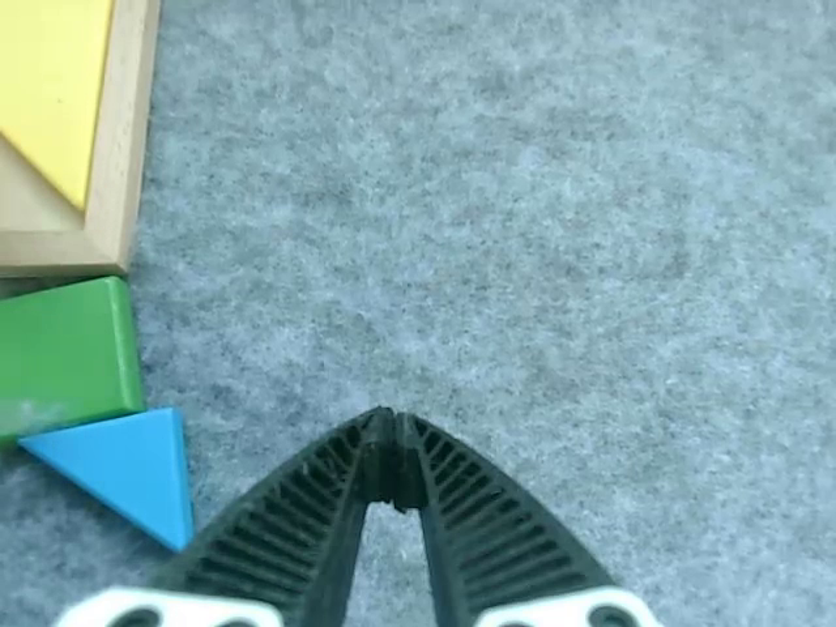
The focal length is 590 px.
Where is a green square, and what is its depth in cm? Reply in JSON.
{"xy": [68, 342], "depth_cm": 14.0}
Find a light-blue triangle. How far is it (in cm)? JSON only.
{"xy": [126, 460], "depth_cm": 13.4}
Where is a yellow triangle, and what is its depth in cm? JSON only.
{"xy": [54, 39], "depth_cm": 16.4}
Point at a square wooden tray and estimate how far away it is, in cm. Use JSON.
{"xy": [47, 238], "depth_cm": 14.8}
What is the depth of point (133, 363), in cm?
14.2
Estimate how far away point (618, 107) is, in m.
0.174
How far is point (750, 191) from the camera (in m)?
0.169
